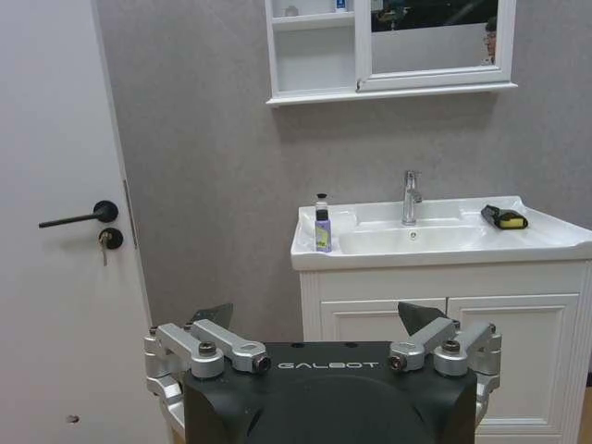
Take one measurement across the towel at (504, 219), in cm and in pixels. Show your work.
Actual size ≈ 14.9 cm
Opposite edges: (480, 213), (527, 225)
Size in the image = sqrt((527 - 480)^2 + (225 - 213)^2) = 49 px
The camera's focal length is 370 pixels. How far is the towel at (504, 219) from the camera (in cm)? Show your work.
Distance from the camera = focal length * actual size / size in the image = 370 * 14.9 / 49 = 112.5 cm
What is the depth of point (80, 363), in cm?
90.6
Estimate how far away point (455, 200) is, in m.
1.324
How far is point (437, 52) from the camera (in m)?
1.153
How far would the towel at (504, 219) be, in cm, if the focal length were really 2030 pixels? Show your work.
Distance from the camera = focal length * actual size / size in the image = 2030 * 14.9 / 49 = 617.3 cm
